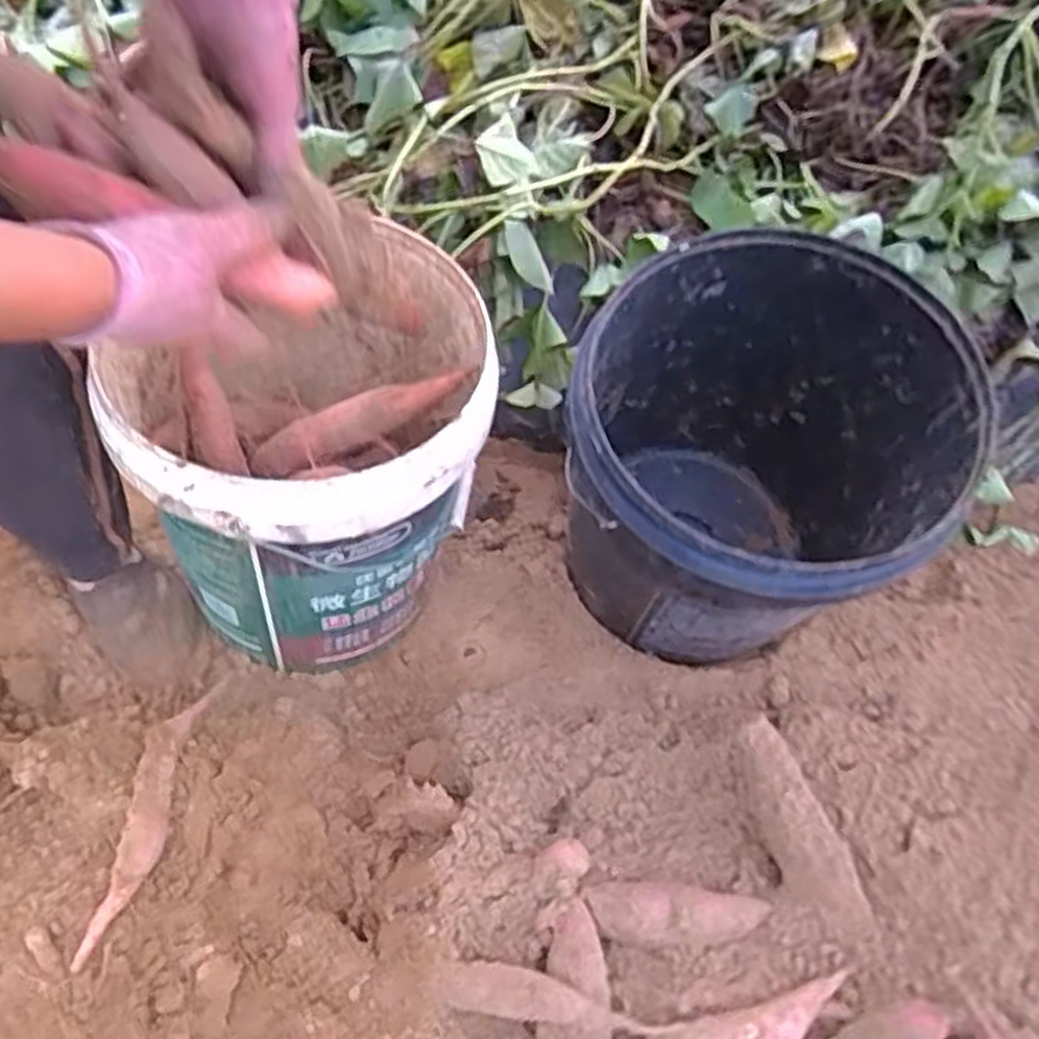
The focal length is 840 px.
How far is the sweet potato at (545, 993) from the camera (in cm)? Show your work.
Edge pixels: (439, 980), (682, 1024)
True size ≈ 17.5 cm
Size in the image = sqrt((682 - 439)^2 + (1024 - 980)^2) = 247 px
Depth = focal length * true size / size in the image = 840 * 17.5 / 247 = 59.5 cm
